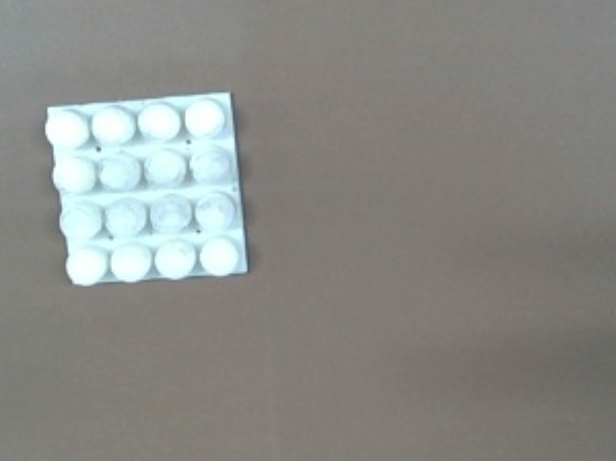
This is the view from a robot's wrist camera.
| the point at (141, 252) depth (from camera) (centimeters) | 56.0 |
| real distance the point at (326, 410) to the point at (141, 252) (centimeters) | 18.1 |
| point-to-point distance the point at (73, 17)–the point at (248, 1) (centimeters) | 12.0 |
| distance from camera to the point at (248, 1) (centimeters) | 54.4 |
